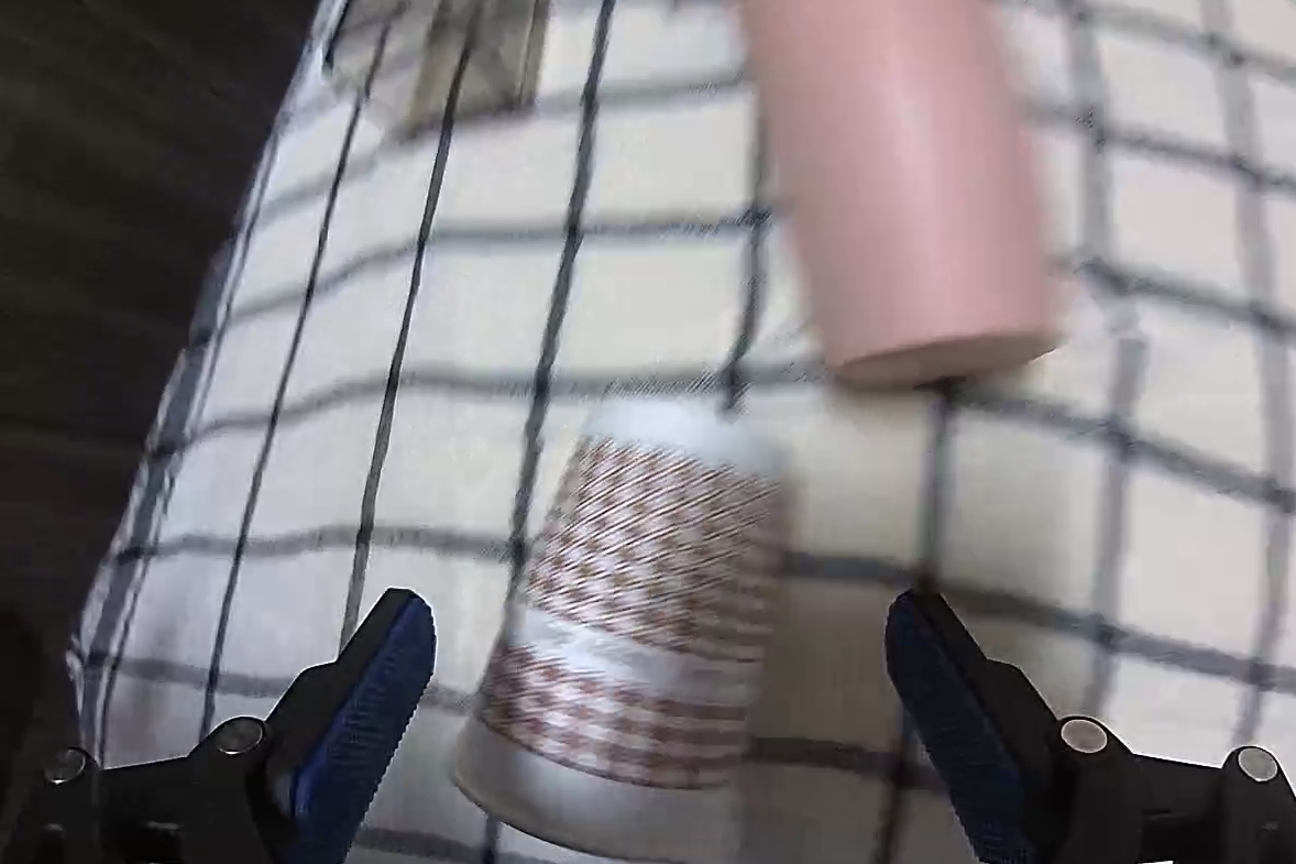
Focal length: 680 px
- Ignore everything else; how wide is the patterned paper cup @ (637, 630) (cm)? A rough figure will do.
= 6
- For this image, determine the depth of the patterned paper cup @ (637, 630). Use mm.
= 137
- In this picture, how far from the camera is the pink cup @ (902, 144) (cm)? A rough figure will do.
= 13
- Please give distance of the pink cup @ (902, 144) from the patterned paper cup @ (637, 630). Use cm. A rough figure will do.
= 12
